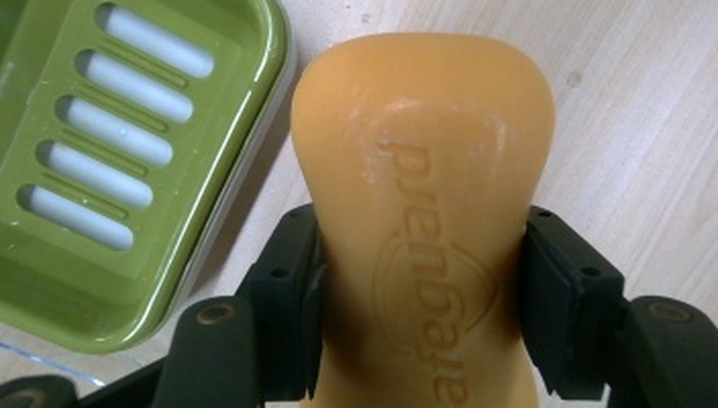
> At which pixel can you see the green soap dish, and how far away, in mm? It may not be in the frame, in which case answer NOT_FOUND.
column 94, row 147, 160 mm
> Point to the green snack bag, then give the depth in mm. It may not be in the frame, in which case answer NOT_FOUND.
NOT_FOUND
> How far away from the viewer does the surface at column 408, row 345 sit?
Its depth is about 77 mm.
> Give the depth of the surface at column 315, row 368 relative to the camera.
Maybe 79 mm.
